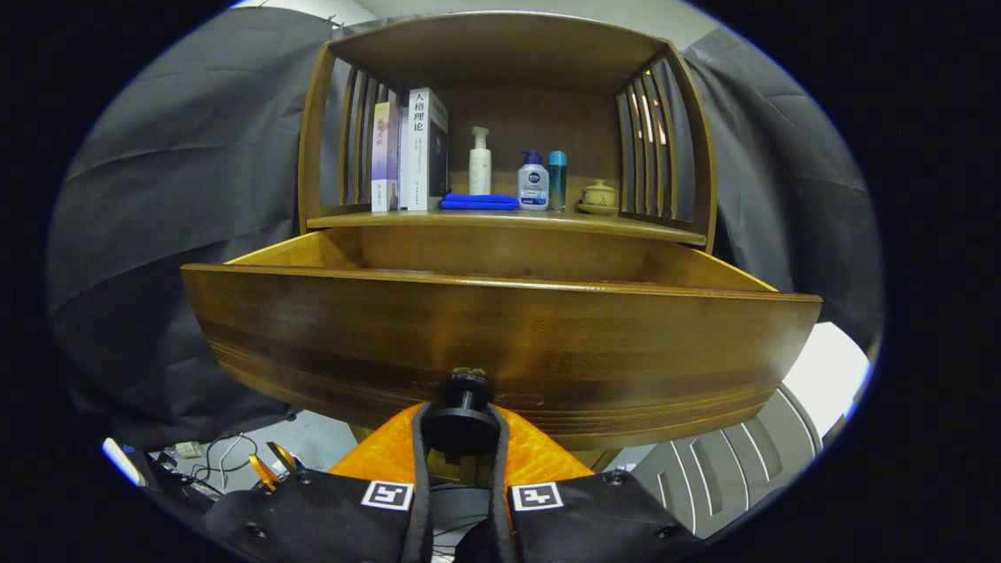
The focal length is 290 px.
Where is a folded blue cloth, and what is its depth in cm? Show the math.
Position in the image: (479, 201)
Edge pixels: (440, 202), (518, 202)
Apparent span = 518 - 440 = 78 px
True span ≈ 13.4 cm
Depth = focal length · true span / apparent span = 290 · 13.4 / 78 = 49.8 cm
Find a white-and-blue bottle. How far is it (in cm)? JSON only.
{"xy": [533, 182], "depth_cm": 49.3}
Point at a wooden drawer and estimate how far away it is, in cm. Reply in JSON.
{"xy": [504, 340], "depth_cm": 14.1}
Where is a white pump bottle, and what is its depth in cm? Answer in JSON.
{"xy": [480, 162], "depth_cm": 49.8}
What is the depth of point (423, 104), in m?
0.385
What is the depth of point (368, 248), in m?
0.455
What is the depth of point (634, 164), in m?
0.452
